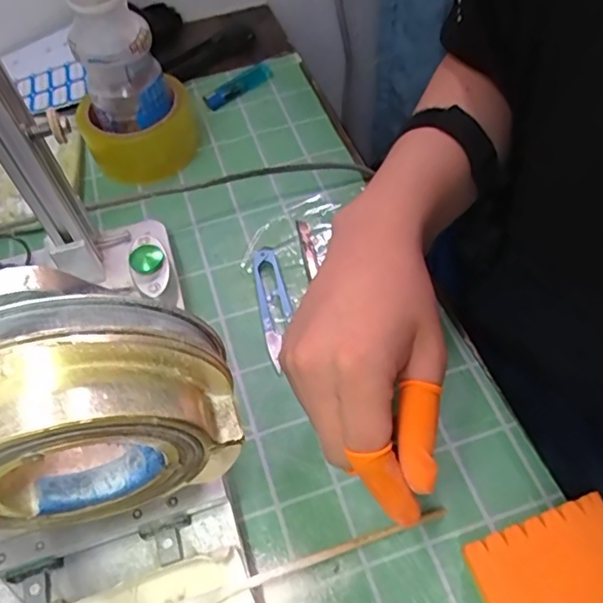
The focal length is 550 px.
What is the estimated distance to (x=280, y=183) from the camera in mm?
480

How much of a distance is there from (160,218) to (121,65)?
12.1cm

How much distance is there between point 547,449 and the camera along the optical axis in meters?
0.36

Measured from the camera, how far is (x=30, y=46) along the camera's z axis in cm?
58.6

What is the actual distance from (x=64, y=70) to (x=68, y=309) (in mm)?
486

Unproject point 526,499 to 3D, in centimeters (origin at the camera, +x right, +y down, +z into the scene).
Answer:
(13.6, 11.9, 33.3)

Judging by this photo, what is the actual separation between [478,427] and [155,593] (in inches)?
8.50

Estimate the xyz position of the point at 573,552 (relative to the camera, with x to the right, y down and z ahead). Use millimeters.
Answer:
(144, 132, 291)

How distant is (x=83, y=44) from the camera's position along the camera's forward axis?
41.6 centimetres

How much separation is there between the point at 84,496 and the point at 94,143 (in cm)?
34.8

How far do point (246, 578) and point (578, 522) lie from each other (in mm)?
181

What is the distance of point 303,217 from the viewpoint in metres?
0.47

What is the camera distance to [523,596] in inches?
11.13

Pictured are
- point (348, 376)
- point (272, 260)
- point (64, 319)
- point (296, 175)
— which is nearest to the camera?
point (64, 319)

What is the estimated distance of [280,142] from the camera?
20.68 inches

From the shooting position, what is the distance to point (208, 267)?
44.0 cm

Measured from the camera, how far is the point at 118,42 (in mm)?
412

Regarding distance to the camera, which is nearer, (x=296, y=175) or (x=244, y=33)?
(x=296, y=175)

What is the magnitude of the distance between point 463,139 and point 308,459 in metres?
0.24

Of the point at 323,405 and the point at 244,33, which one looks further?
the point at 244,33

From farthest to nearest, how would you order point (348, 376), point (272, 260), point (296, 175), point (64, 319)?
point (296, 175)
point (272, 260)
point (348, 376)
point (64, 319)

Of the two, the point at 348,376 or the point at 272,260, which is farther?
the point at 272,260

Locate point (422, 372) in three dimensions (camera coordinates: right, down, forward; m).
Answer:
(0.061, 0.036, 0.279)
